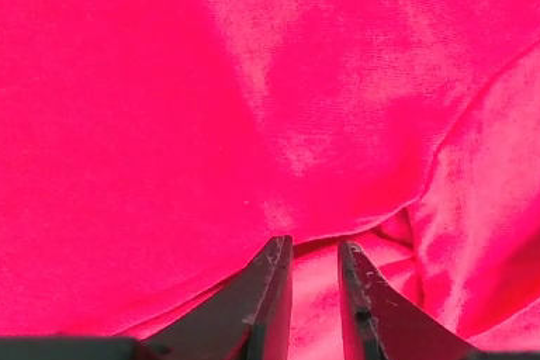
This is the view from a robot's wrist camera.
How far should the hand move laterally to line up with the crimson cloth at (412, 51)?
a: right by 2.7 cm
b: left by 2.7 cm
a: right by 2.7 cm
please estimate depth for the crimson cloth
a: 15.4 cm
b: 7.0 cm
a: 15.4 cm
